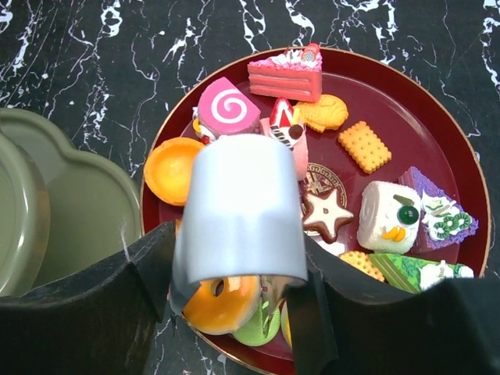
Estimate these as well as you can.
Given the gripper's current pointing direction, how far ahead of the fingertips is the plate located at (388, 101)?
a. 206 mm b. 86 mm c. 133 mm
a

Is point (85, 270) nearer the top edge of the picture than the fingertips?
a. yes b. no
b

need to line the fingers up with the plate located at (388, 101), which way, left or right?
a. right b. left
a

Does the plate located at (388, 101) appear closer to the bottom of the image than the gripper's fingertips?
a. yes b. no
b

